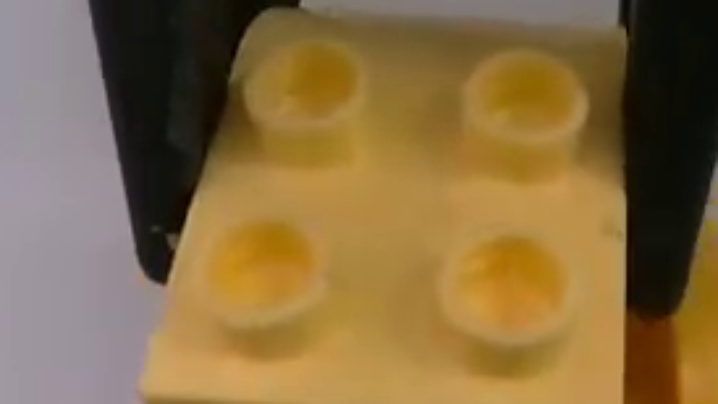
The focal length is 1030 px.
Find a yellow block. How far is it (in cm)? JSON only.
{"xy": [389, 339], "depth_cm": 6.8}
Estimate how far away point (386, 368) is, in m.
0.067
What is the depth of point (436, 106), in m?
0.078
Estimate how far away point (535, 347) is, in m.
0.065
